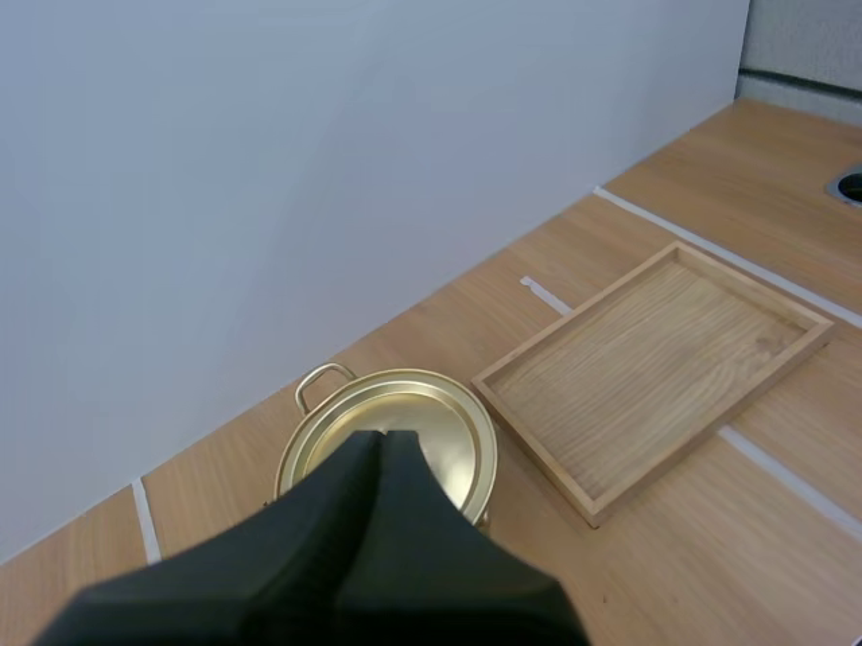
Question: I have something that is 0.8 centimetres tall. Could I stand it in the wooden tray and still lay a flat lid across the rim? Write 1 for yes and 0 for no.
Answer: 1

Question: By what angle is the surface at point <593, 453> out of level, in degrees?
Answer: 1

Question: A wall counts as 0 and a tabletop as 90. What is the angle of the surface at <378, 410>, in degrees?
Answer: 82

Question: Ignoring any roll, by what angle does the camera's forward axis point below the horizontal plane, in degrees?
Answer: 46

